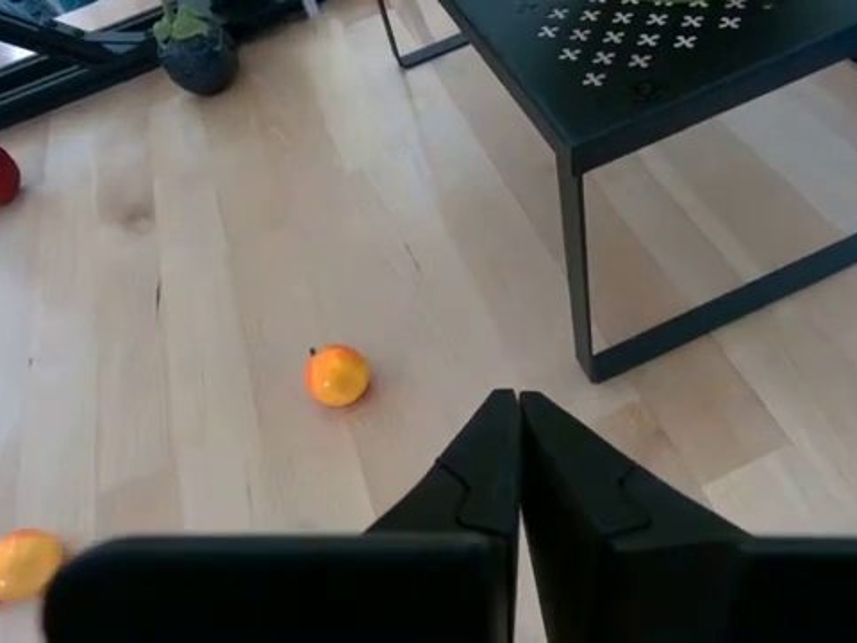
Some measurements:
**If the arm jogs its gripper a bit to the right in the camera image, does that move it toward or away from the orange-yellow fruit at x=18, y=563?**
away from

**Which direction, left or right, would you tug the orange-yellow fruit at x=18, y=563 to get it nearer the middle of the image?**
right

